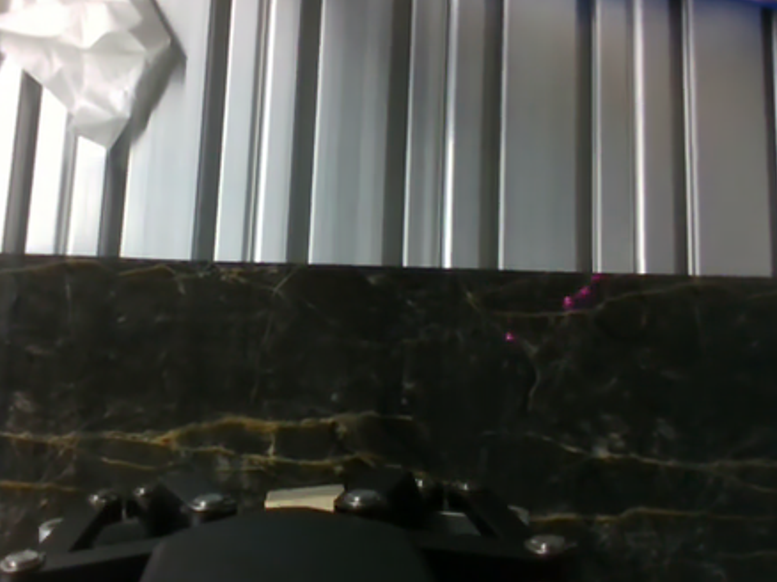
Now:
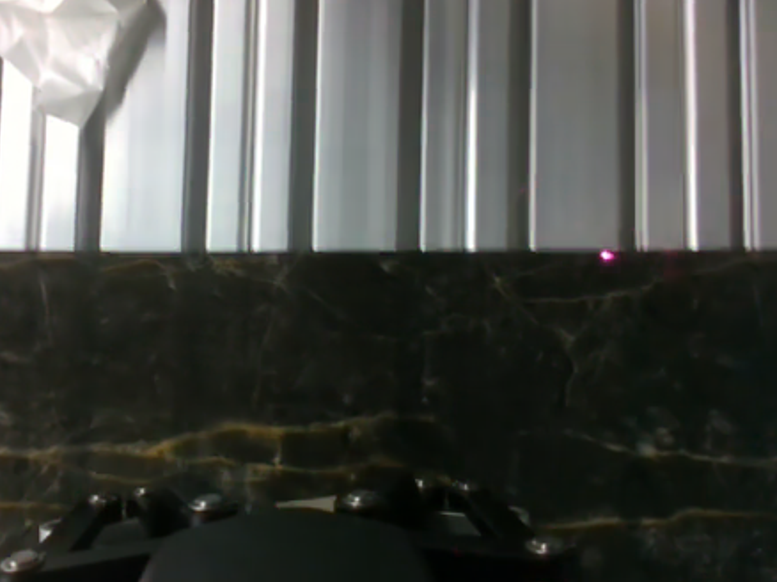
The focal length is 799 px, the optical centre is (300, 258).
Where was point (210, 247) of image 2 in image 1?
[217, 257]
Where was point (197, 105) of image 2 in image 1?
[211, 134]
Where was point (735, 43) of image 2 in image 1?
[680, 98]
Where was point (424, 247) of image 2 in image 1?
[406, 264]
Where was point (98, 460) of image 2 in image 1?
[110, 446]
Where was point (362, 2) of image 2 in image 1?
[358, 52]
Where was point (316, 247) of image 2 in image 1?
[311, 261]
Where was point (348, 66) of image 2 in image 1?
[344, 106]
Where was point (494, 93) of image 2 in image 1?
[470, 133]
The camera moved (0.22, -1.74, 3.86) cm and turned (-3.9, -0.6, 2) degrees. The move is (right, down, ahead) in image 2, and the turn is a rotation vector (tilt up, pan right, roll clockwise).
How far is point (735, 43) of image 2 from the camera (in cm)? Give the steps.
Match in image 1: (680, 98)
Lens distortion: small
Corrected for the turn = (680, 98) rotated by (3.9, 0.6, -2) degrees = (690, 26)
Disparity in x = 690 − 735 = -45 px
Pixels from centre = 690 − 300 = 390 px
Depth = (focal length × move right − pixels from centre × move ahead) / disparity = (799 × 0.22 − 390 × 3.86) / (-45) = (175.78 − 1505.4) / (-45) = -1329.62 / (-45) = 29.5 cm
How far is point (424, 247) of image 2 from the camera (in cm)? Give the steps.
Match in image 1: (406, 264)
Lens distortion: small
Corrected for the turn = (406, 264) rotated by (3.9, 0.6, -2) degrees = (414, 206)
Disparity in y = 206 − 247 = -41 px
Pixels from centre = 206 − 258 = -52 px
Depth = (focal length × move down − pixels from centre × move ahead) / disparity = (799 × (-1.74) − (-52) × 3.86) / (-41) = (-1390.26 − (-200.72)) / (-41) = -1189.54 / (-41) = 29.0 cm
